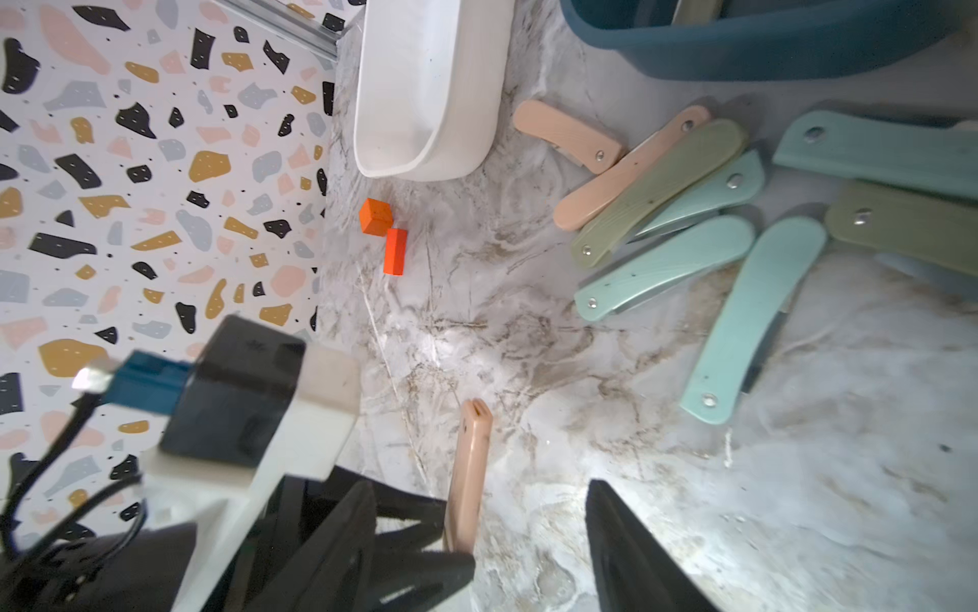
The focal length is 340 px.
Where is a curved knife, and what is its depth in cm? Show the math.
Position in the image: (711, 245)
Edges: (655, 247), (672, 285)
Apparent size = √((672 - 655)² + (285 - 247)²) = 42 px
Actual size ≈ 2.1 cm
Distance = focal length · actual size / apparent size = 340 · 2.1 / 42 = 17.0 cm
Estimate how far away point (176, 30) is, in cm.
50.2
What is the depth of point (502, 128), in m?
0.29
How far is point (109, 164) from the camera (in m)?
0.48
